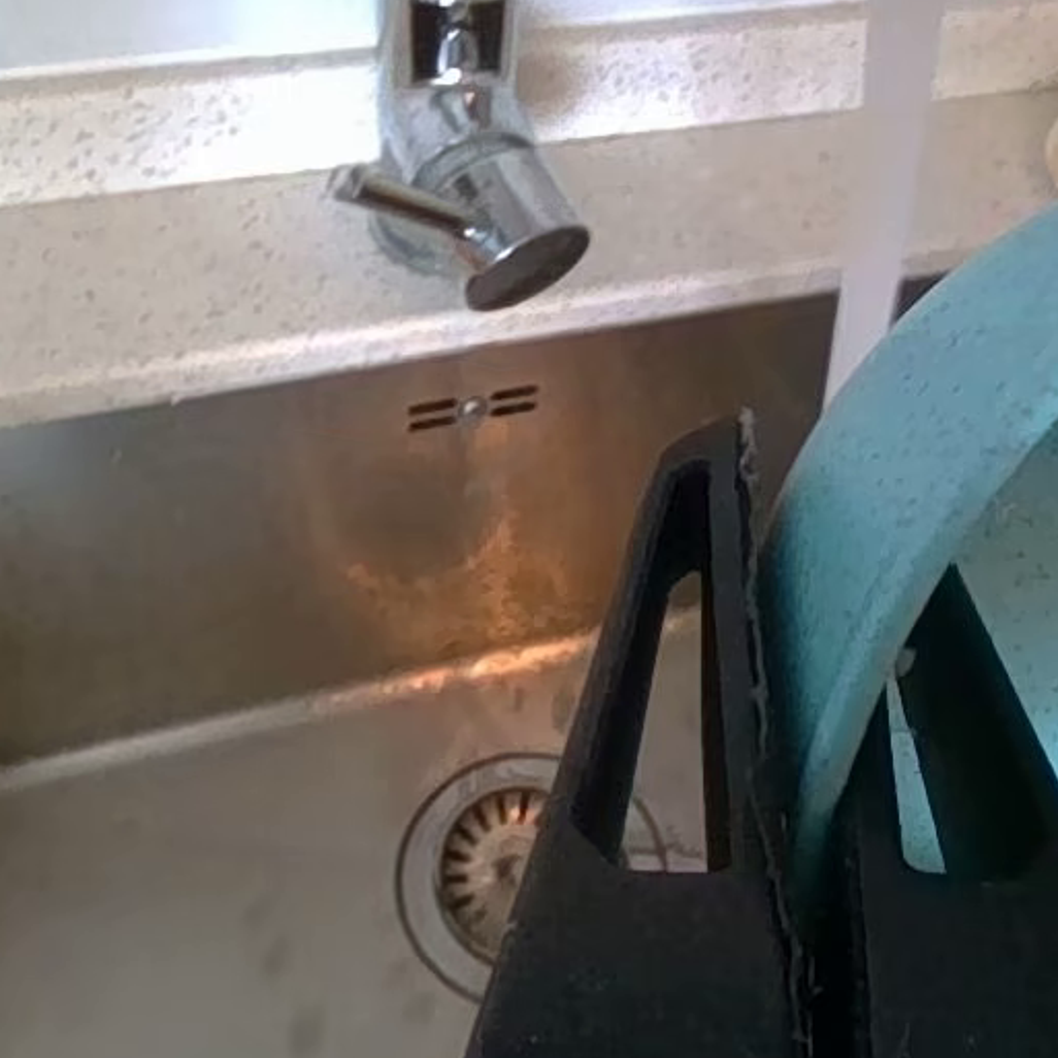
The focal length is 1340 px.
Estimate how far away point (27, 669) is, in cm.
52.3
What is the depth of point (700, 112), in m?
0.552
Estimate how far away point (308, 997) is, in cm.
53.2
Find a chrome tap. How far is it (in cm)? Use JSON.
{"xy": [463, 199], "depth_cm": 41.3}
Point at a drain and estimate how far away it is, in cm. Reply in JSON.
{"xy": [473, 828], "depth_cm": 58.0}
